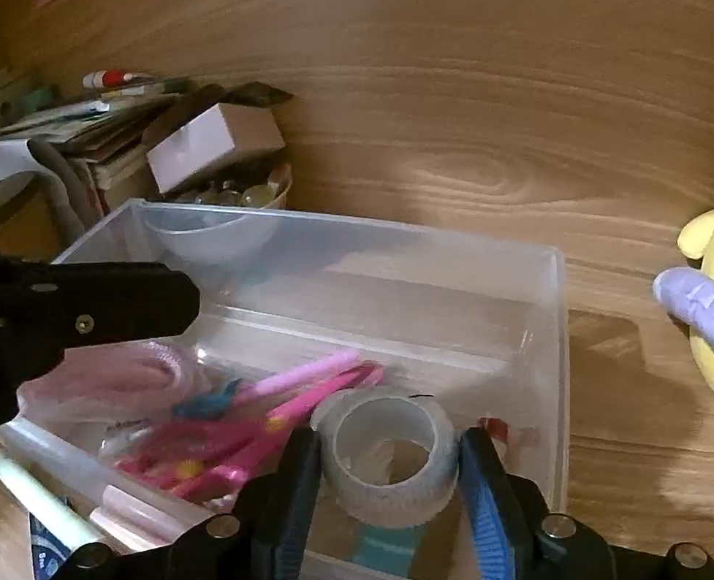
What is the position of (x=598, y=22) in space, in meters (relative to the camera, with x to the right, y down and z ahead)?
(0.140, -0.167, 0.209)

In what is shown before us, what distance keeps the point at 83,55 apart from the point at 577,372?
0.48 metres

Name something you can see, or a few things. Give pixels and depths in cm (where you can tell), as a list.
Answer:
- clear plastic bin (549,314)
- wooden desk (468,124): 28.1 cm

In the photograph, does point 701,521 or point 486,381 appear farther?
point 486,381

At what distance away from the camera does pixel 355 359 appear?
224 millimetres

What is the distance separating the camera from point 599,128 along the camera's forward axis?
24.9cm

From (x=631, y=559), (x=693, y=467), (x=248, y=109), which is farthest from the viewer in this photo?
(x=248, y=109)

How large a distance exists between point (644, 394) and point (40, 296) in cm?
26.8

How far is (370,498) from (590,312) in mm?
223

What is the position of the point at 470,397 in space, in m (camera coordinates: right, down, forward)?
(0.057, 0.054, 0.220)

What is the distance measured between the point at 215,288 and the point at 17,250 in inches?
5.42

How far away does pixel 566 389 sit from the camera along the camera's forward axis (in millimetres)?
130

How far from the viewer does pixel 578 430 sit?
0.20 metres

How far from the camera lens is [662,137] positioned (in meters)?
0.23

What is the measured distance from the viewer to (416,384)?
0.23 metres

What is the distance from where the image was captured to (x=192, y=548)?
2.66 inches

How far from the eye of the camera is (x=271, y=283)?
0.27 m

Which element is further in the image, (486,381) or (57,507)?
(486,381)
